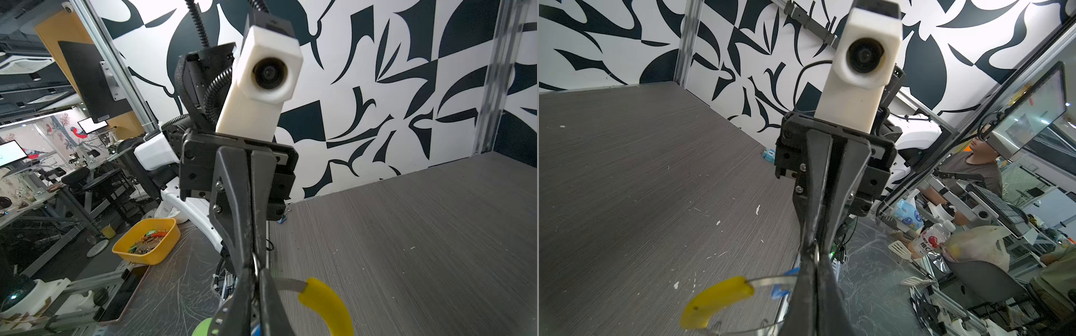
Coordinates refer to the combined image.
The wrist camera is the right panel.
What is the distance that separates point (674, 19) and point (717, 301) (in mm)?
888

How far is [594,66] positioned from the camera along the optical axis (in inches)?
20.76

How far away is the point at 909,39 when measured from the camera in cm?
59.5

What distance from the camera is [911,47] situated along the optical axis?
603 millimetres

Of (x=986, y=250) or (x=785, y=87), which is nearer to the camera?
(x=785, y=87)

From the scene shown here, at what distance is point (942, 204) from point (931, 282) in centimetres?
73.0

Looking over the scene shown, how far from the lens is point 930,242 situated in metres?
0.735

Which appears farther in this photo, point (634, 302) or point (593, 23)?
point (593, 23)

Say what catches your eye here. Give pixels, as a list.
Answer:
- thin grey wire keyring [769, 280]

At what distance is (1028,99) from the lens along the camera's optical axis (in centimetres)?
46.7

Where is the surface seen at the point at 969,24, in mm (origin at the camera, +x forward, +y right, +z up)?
(552, 456, 374)

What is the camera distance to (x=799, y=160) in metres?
0.164

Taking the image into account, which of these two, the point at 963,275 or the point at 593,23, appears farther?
the point at 963,275

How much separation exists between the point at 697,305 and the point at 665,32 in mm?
868

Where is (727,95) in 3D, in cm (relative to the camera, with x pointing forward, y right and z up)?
(79.8, -37.3, 26.1)

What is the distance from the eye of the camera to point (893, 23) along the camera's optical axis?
0.323 ft

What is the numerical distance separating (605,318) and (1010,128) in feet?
3.102

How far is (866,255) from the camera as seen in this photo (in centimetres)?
63.9
